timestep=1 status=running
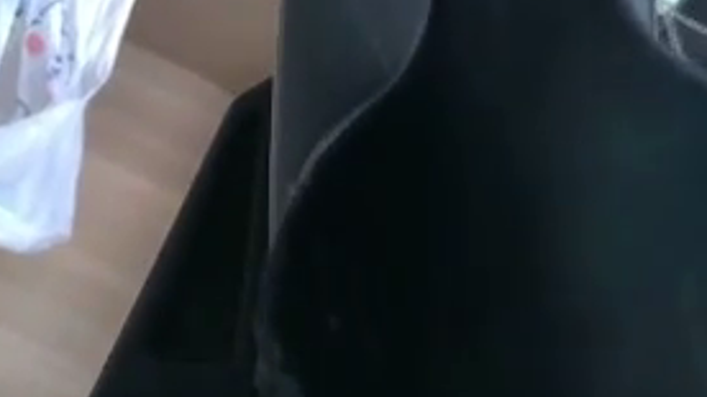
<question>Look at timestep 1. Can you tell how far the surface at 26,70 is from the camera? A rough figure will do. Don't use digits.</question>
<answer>Fifty-three centimetres.</answer>
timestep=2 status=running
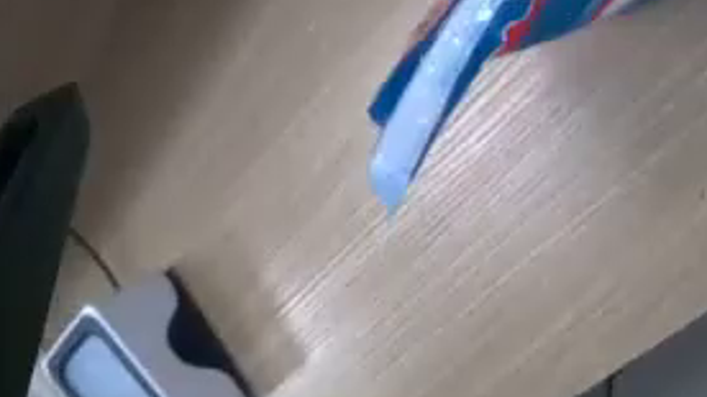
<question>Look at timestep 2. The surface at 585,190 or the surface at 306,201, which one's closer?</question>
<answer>The surface at 585,190.</answer>
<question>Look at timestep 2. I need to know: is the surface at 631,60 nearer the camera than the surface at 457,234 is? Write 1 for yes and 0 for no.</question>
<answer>1</answer>
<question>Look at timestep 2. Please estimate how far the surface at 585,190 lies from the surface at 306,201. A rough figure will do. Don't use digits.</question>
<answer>Sixteen centimetres.</answer>
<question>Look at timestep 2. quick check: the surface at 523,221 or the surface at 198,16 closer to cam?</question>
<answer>The surface at 523,221.</answer>
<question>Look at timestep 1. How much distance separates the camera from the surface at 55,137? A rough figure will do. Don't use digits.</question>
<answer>Fifty-two centimetres.</answer>
